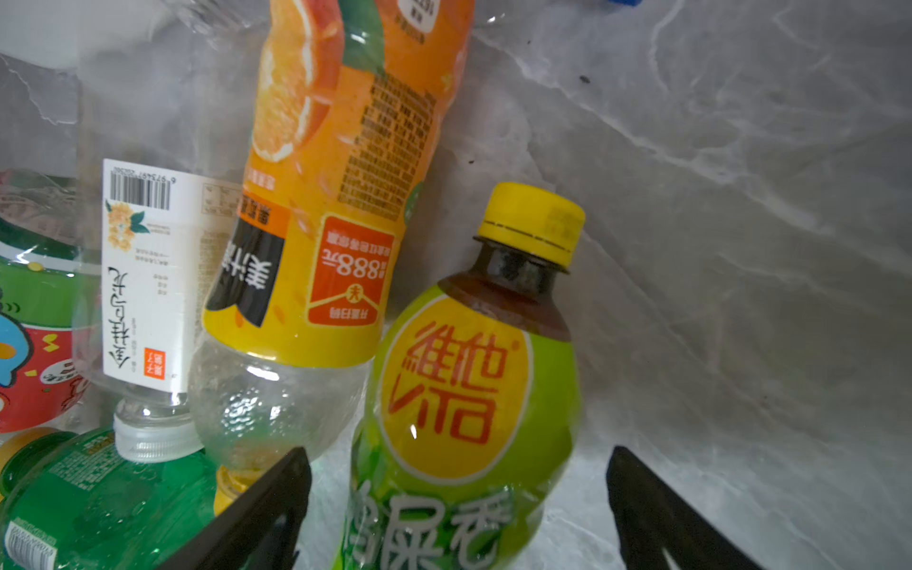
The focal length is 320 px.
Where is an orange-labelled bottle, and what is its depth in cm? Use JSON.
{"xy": [335, 197], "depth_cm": 9.6}
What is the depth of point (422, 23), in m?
0.09
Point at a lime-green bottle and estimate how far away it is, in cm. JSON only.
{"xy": [469, 394], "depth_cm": 7.9}
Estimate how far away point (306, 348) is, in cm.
10.2
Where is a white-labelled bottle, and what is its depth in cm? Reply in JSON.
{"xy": [147, 276], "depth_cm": 12.1}
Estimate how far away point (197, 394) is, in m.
0.11
